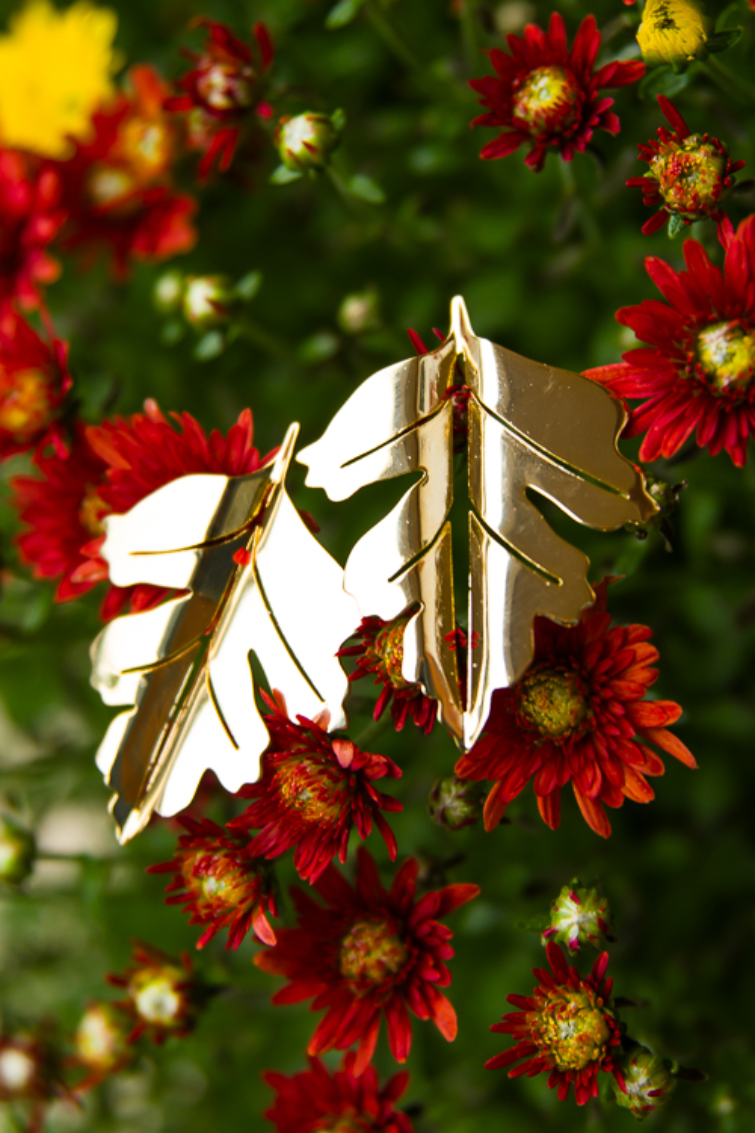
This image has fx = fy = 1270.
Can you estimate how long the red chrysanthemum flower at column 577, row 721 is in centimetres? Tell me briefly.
Around 3.7 centimetres long.

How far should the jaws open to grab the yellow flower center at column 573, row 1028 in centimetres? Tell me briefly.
Best guess: 1.2 centimetres.

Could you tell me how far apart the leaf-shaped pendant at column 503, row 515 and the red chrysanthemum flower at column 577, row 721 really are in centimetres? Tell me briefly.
Looks like 3.2 centimetres.

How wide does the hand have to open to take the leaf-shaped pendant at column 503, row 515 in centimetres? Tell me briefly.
4.8 centimetres

